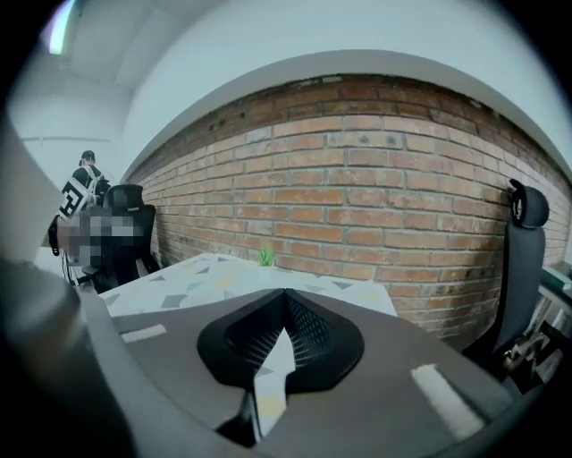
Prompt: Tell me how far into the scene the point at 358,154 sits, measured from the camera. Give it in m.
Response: 0.350

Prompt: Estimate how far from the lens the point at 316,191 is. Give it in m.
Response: 0.412

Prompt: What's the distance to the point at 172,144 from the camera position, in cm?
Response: 64.7

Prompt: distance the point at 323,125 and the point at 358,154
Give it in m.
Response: 0.145

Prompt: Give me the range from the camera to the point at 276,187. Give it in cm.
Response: 45.5

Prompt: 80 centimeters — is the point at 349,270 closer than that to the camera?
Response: yep

